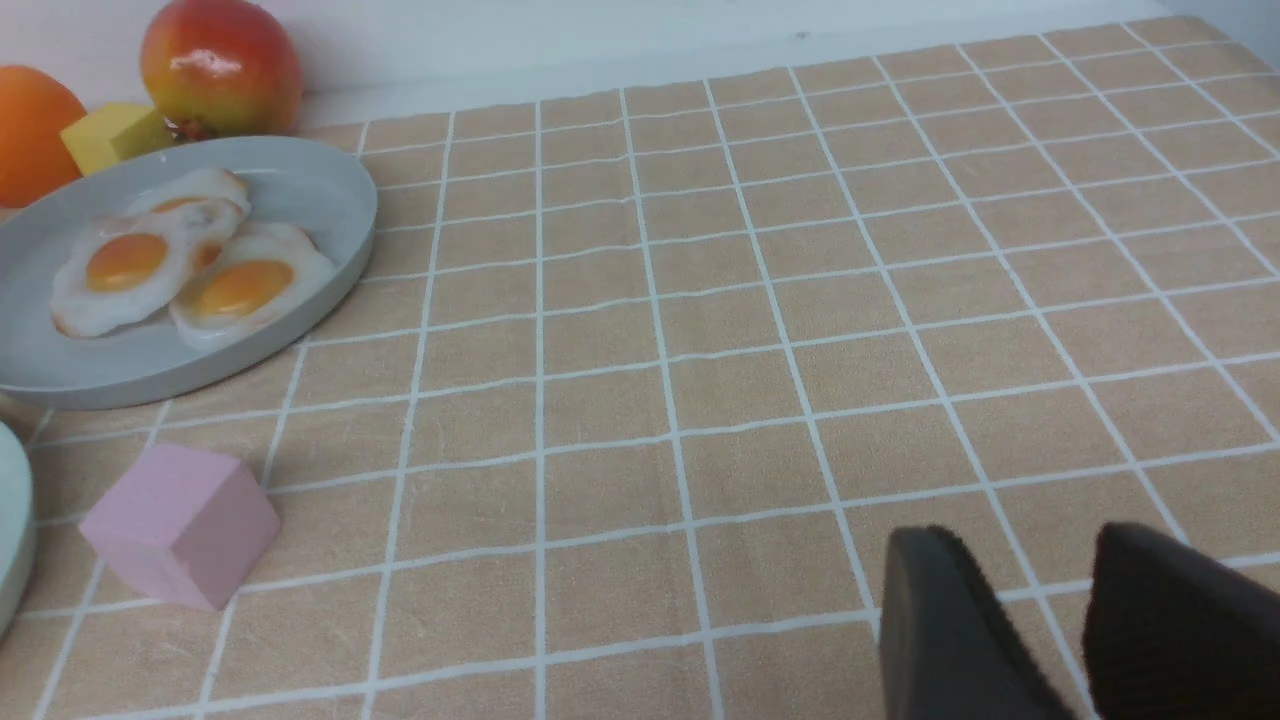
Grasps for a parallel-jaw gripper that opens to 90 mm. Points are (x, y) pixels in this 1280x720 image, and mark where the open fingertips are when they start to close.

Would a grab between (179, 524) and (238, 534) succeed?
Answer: No

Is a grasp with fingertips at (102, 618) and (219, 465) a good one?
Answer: Yes

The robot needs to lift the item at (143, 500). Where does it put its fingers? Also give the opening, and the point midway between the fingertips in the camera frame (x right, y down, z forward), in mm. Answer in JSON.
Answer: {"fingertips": [[61, 562], [336, 499]], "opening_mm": 87, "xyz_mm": [-148, 50, 294]}

